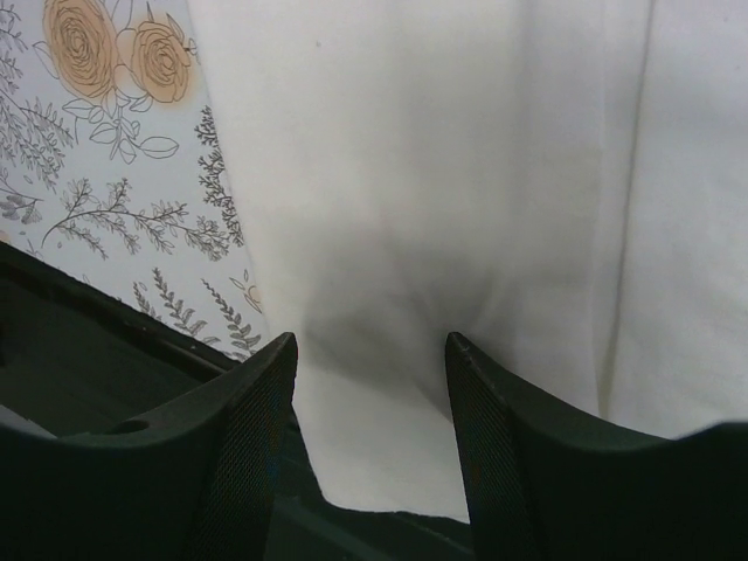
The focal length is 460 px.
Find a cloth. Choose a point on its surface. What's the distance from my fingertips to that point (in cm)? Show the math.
Where the fingertips would meet: at (370, 344), depth ≈ 14.9 cm
Cloth: at (429, 154), depth ≈ 13.1 cm
Forward = object depth - fingertip depth = 13.1 - 14.9 = -1.8 cm
Right of the fingertips ≈ 1.7 cm
Down from the fingertips ≈ -5.6 cm
Total distance = sqrt(forward^2 + right^2 + down^2) = sqrt((-1.8)^2 + 1.7^2 + (-5.6)^2) = 6.1 cm
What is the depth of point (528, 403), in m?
0.089
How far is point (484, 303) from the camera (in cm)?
14.0
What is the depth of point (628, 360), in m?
0.128
